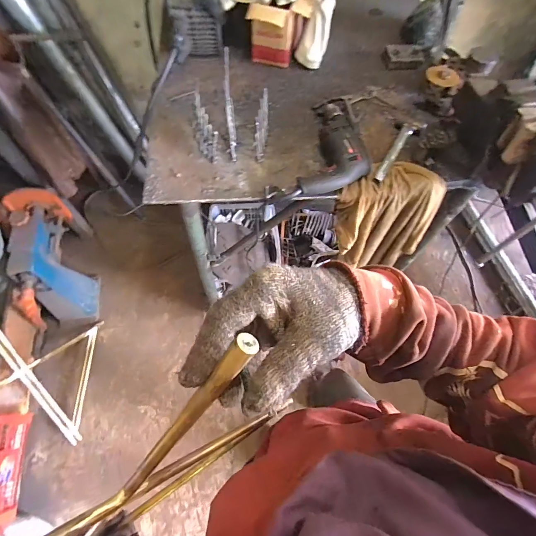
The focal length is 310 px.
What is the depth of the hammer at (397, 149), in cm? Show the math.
Opposite edges: (417, 123), (373, 178)
Physical size parallel to the image plane: about 17.1 cm
Apparent size = sqrt((417 - 373)^2 + (178 - 123)^2) = 70 px
Depth = focal length * physical size / apparent size = 310 * 17.1 / 70 = 75.7 cm
